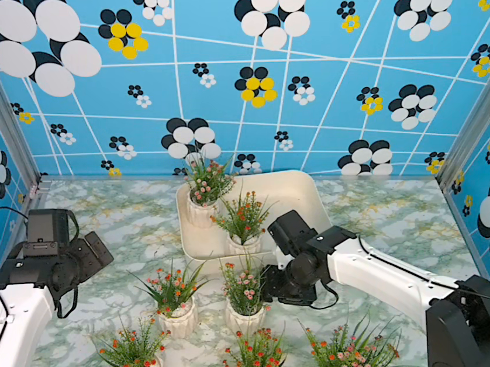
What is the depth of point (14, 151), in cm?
117.3
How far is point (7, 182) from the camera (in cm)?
114.6
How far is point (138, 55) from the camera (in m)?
0.984
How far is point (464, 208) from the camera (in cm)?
117.8
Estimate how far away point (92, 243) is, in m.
0.769
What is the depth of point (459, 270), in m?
1.035
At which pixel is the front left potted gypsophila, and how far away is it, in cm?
(139, 354), 78.7 cm
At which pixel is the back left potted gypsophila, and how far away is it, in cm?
(207, 182), 102.1 cm
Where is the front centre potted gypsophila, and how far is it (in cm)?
(254, 362), 73.7 cm
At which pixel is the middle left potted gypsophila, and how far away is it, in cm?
(173, 291), 85.1 cm
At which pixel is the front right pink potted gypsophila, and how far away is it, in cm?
(355, 364), 73.5 cm
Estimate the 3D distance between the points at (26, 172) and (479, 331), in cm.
113.2
